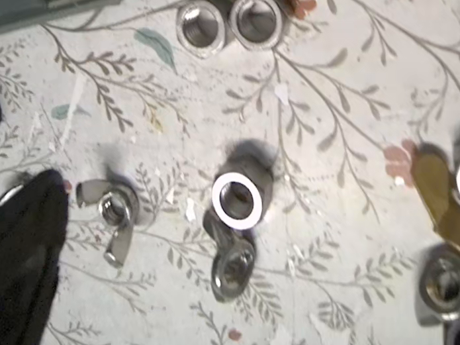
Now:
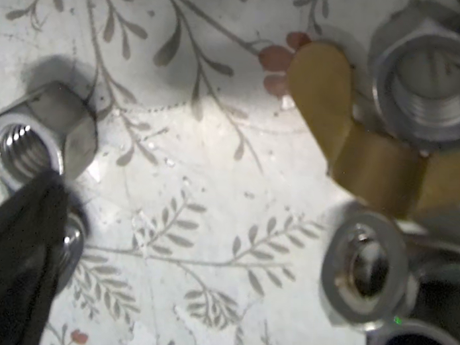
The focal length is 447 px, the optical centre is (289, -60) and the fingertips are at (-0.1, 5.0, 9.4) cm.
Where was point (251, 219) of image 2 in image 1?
[368, 254]
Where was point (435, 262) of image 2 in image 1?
out of view
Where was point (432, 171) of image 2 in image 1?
out of view
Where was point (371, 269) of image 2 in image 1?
[445, 290]
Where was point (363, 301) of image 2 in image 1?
[445, 303]
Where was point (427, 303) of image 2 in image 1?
out of view
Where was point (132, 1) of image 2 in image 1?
[308, 111]
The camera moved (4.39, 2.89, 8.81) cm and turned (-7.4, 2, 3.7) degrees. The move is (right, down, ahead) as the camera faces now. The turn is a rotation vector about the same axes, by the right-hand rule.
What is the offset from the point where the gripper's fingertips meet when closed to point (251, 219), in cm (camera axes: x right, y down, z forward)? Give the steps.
Match in image 1: (368, 254)
Lens distortion: small
Corrected for the turn = (368, 254) rotated by (7.4, -2, -3.7) degrees = (363, 168)
Disparity in x = 363 - 251 = 112 px
Pixels from centre = 363 - 289 = 74 px
Depth = (focal length * move right - pixels from centre * move ahead) / disparity = (447 * 4.39 - 74 * 8.81) / 112 = (1962.33 - 651.94) / 112 = 1310.39 / 112 = 11.7 cm
Right of the camera ~ -1.0 cm
Down from the camera ~ 6.9 cm
Offset = (right, down, depth) - fingertips = (-1.0, 6.9, 11.7) - (-0.1, 5.0, 9.4) = (-0.9, 1.9, 2.3) cm
Is that point where the fingertips would close? no
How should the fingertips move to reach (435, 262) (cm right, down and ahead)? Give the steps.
Match in image 1: out of view, so can't triangulate
Estimated depth ~ 9.5 cm
Right of the camera ~ 3.2 cm
Down from the camera ~ 6.5 cm
Offset = (right, down, depth) - fingertips = (3.2, 6.5, 9.5) - (-0.1, 5.0, 9.4) = (3.3, 1.5, 0.1) cm
Is that point where the fingertips would close? maybe
